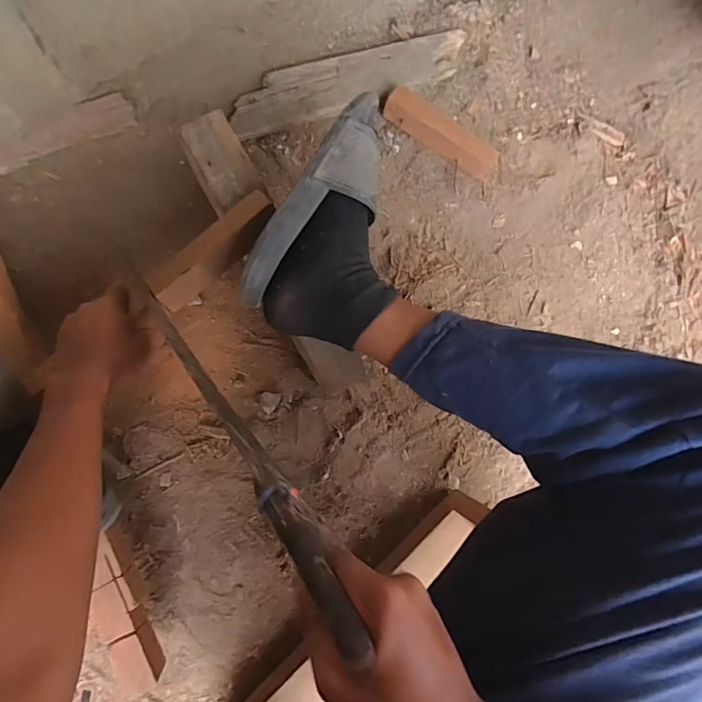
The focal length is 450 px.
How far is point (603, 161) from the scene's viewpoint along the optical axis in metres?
0.714

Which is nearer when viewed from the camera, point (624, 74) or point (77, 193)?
point (77, 193)

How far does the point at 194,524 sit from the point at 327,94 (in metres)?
0.610

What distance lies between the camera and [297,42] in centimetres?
65.6

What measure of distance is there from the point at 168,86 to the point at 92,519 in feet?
1.916

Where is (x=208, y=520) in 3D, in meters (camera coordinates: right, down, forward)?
(-0.181, 0.216, 0.575)

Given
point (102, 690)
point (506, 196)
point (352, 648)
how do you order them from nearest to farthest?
point (352, 648) → point (102, 690) → point (506, 196)

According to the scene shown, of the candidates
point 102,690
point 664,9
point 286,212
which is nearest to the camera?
point 286,212

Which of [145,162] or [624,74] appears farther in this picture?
[624,74]

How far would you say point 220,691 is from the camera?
54.5 cm

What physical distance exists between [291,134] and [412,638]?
621 mm

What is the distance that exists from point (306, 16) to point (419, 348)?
55.3cm

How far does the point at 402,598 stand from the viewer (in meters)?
0.252

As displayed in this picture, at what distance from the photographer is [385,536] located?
23.23 inches

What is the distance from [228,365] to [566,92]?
0.668m

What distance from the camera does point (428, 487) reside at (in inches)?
23.84

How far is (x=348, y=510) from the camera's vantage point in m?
0.593

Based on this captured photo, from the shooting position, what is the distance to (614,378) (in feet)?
1.178

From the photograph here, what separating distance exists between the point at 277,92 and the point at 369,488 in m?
0.556

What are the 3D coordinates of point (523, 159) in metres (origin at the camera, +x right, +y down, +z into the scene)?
(0.264, -0.293, 0.691)

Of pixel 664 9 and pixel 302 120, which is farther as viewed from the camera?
pixel 664 9

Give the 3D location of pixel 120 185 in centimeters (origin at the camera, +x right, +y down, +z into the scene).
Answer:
(-30.9, -22.2, 60.6)

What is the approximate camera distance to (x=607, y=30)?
731 mm
